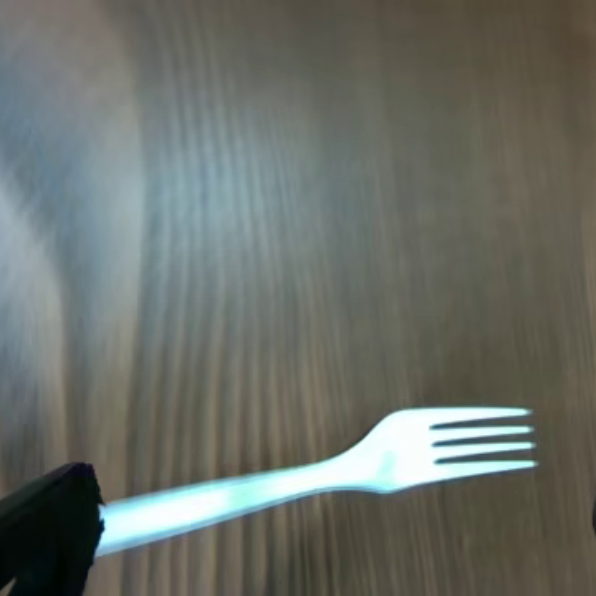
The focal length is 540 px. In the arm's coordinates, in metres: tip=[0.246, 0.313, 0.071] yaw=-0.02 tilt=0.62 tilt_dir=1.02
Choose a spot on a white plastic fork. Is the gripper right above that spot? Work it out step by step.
White plastic fork: pixel (394, 461)
Spot straight below the gripper: (256, 417)
Gap right in the image ≈ 0.050 m
Gap up in the image ≈ -0.017 m
Image right, in the arm's axes = (cos(yaw), sin(yaw)) = (cos(-0.02), sin(-0.02)) = (1.000, -0.020)
Image up, in the arm's axes = (-sin(yaw), cos(yaw)) = (0.020, 1.000)
Move = gap right × image right + gap up × image up = 0.050 × (1.000, -0.020) + (-0.017) × (0.020, 1.000) = (0.050, -0.018) m
New position = tip + move = (0.246, 0.313) + (0.050, -0.018) = (0.296, 0.295) m
Length of the move = √(0.050² + (-0.018)²) = 0.053 m
Lined up (within 0.02 m)? 0.053 ≥ 0.02, so no
